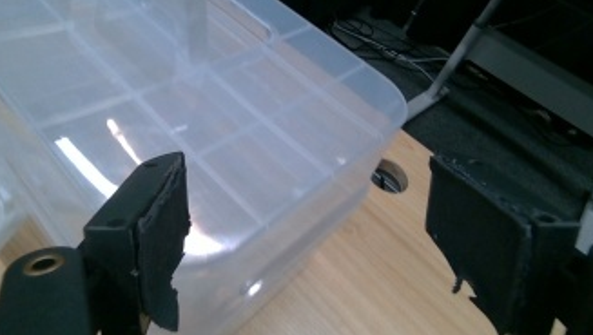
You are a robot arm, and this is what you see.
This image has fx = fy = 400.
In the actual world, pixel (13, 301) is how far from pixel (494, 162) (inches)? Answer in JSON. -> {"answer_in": 69.6}
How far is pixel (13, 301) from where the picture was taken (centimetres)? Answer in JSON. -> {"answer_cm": 5.4}
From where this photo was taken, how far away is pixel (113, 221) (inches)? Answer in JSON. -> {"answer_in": 2.6}
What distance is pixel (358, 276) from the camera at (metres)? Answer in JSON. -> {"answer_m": 0.354}
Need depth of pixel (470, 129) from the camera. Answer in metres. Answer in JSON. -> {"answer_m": 1.710}
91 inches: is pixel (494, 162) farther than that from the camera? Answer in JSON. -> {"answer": false}
